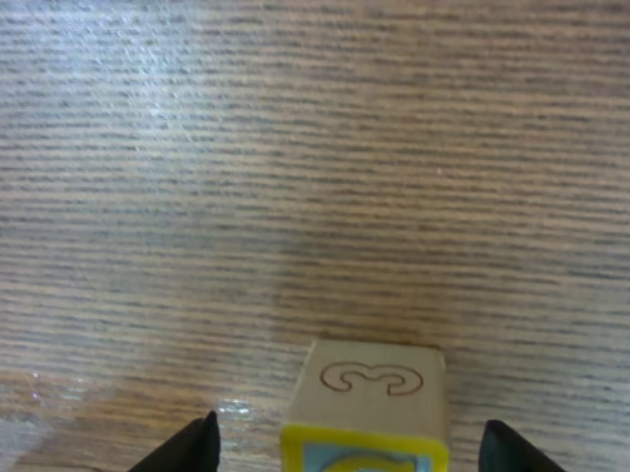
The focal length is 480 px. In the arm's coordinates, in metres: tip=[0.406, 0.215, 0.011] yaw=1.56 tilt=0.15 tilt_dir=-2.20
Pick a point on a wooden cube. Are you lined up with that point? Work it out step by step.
Wooden cube: pixel (364, 432)
Where the gripper would land: (348, 442)
Error right in the image ≈ 0.004 m
Error up in the image ≈ 0.010 m
Image right, in the arm's axes = (cos(yaw), sin(yaw)) = (cos(1.56), sin(1.56)) = (0.011, 1.000)
Image up, in the arm's axes = (-sin(yaw), cos(yaw)) = (-1.000, 0.011)
Move = error right * image right + error up * image up = 0.004 * (0.011, 1.000) + 0.010 * (-1.000, 0.011) = (-0.010, 0.004) m
Goal = tip + move = (0.406, 0.215) + (-0.010, 0.004) = (0.396, 0.219) m
Length of the move = sqrt((-0.010)^2 + 0.004^2) = 0.011 m
Lined up (within 0.02 m)? 0.011 < 0.02, so yes
